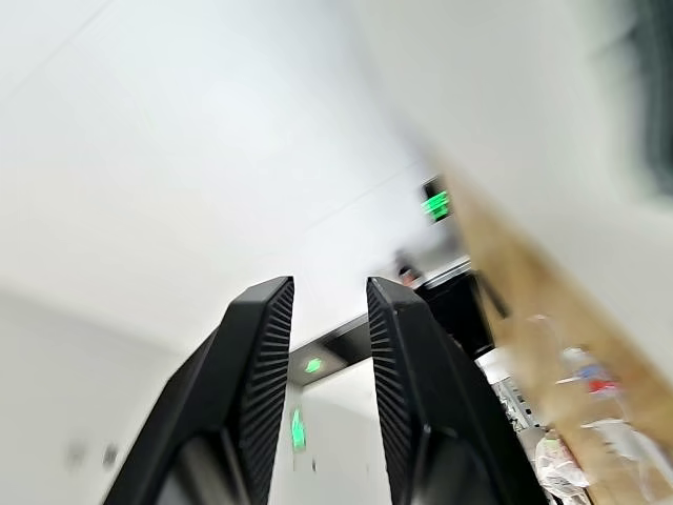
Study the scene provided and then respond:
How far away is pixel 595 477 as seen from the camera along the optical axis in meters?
0.834

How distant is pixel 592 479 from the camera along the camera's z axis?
2.847ft

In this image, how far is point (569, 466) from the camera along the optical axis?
1027 mm

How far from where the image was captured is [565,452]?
104.5 centimetres

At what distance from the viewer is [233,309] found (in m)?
0.071

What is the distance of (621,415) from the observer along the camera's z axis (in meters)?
0.470

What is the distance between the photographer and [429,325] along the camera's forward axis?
6.6 cm

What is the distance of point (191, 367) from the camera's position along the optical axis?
63 mm

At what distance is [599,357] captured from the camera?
0.444 metres
